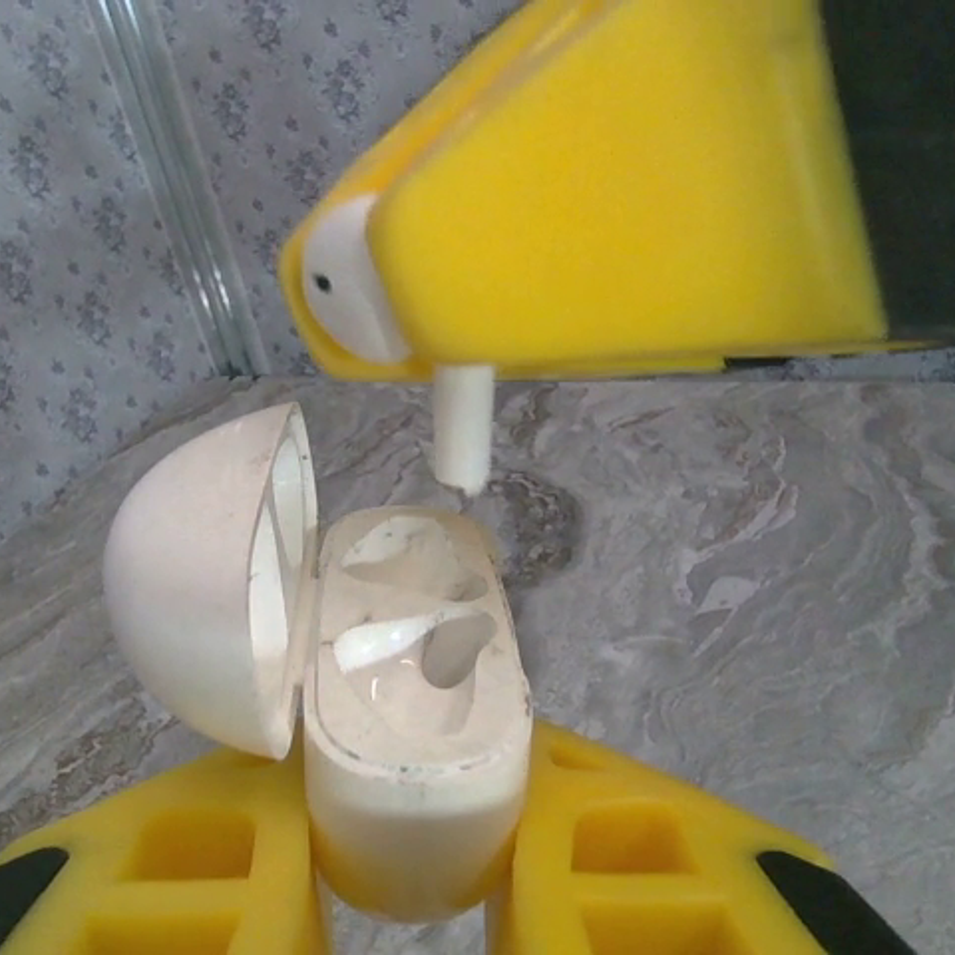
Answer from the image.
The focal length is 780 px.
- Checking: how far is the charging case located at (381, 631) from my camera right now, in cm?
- ~7.7 cm
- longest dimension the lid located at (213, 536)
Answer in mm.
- ~30 mm
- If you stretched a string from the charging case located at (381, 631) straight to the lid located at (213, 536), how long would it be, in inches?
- ~0.8 in
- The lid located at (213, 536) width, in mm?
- ~20 mm
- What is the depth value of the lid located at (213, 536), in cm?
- ~6.6 cm
